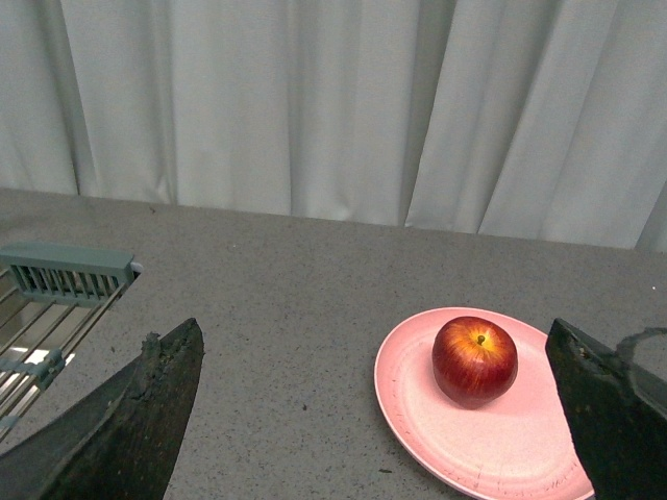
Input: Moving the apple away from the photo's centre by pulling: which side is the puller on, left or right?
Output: right
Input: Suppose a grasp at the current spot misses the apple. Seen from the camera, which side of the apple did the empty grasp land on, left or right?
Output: left
